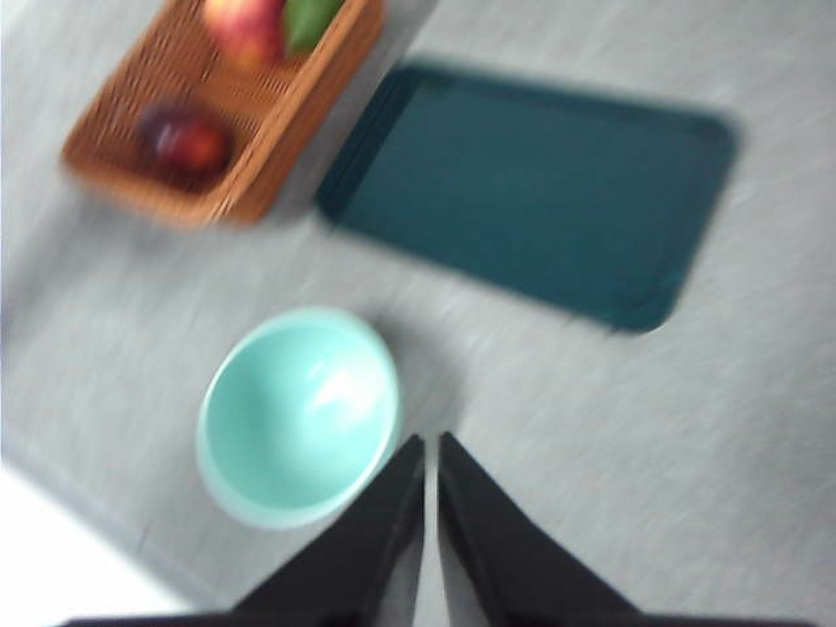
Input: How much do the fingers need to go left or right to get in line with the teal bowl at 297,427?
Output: left 3.4 in
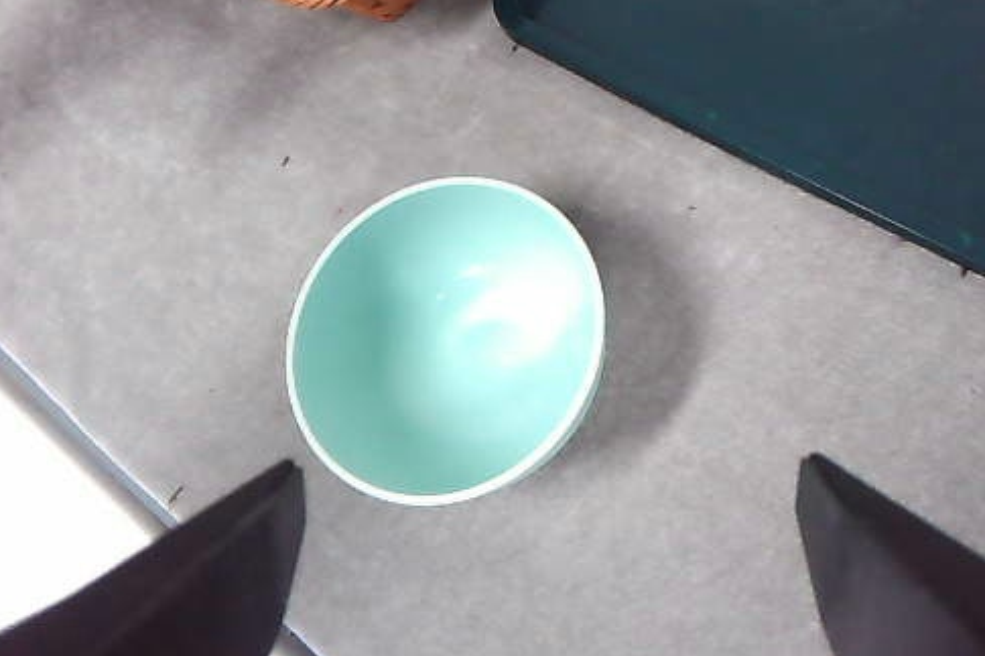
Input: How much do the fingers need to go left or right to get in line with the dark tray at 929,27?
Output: right 5.9 in
